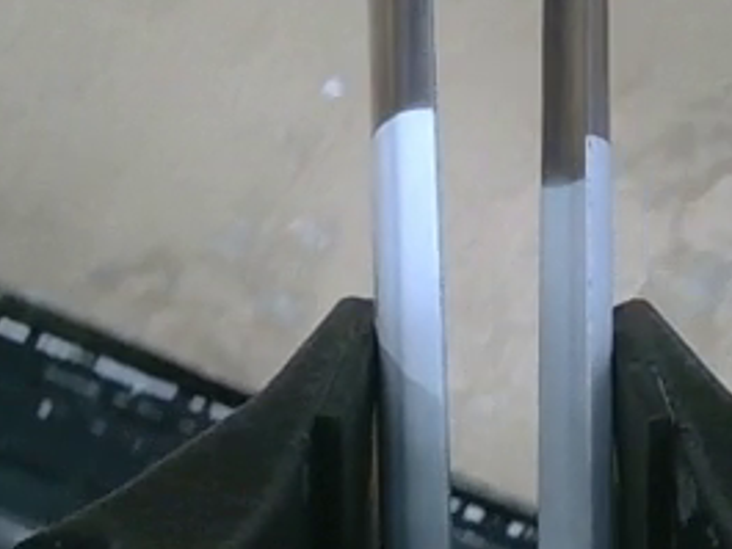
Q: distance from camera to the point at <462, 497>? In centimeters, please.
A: It's about 37.9 centimetres away.
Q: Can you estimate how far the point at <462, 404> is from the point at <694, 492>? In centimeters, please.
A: Somewhere around 29.0 centimetres.
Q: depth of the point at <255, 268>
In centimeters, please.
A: About 37.0 centimetres.
